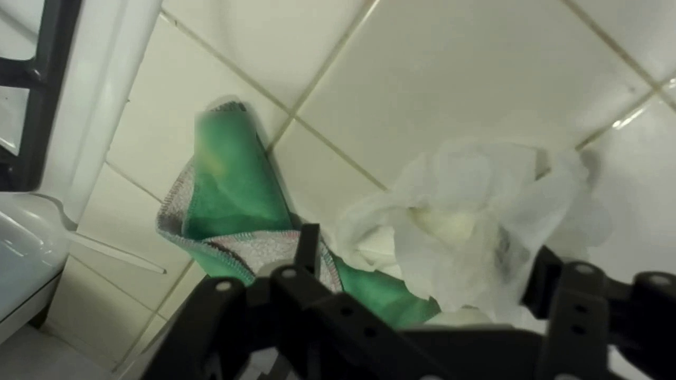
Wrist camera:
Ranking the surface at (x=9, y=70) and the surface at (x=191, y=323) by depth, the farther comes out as the surface at (x=9, y=70).
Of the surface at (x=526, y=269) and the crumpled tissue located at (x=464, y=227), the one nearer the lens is the surface at (x=526, y=269).
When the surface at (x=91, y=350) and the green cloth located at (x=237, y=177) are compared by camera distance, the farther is the surface at (x=91, y=350).
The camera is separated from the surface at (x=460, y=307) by 7.4 inches.
